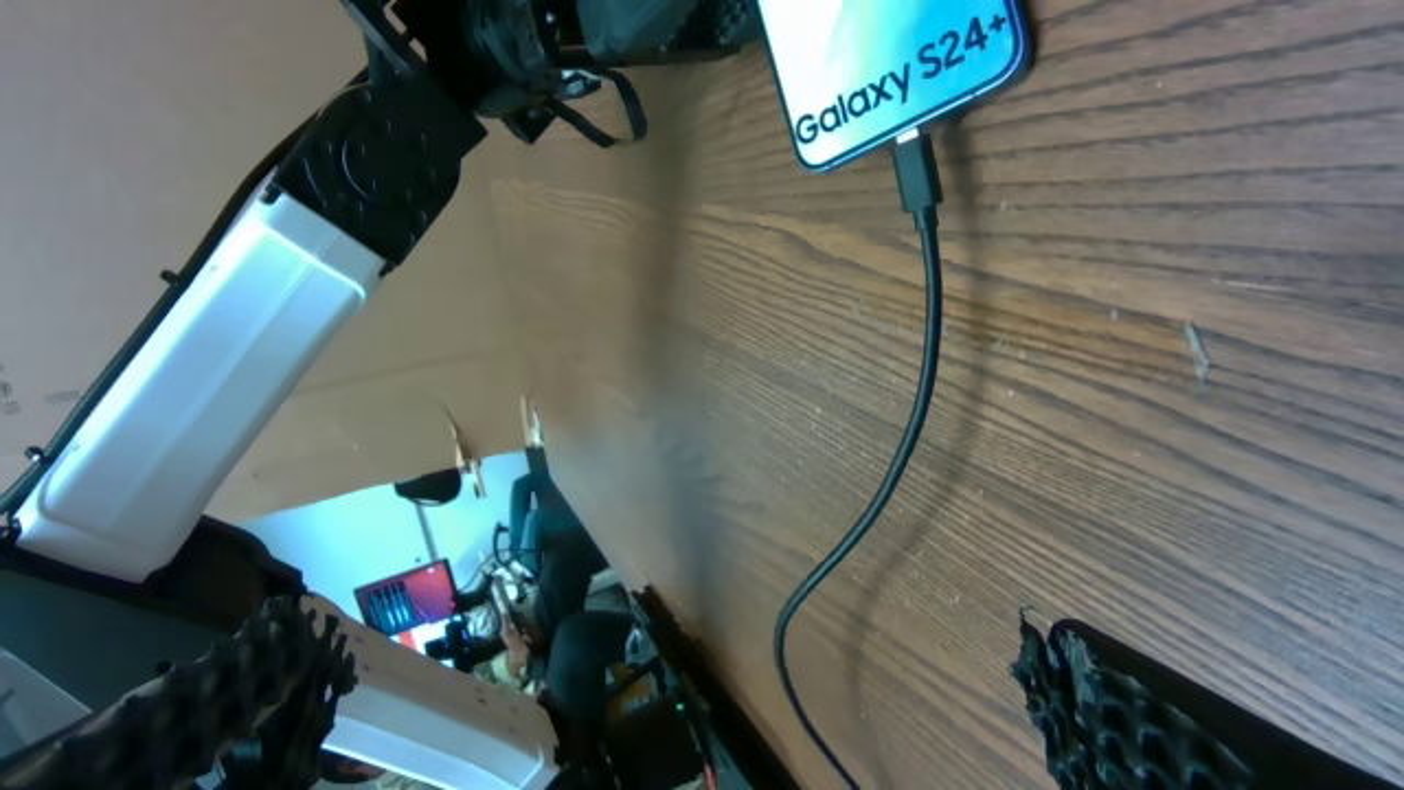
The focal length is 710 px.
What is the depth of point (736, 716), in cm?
52.9
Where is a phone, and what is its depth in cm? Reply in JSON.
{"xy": [885, 62], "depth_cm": 20.1}
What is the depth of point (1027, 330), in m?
0.206
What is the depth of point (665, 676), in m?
0.584
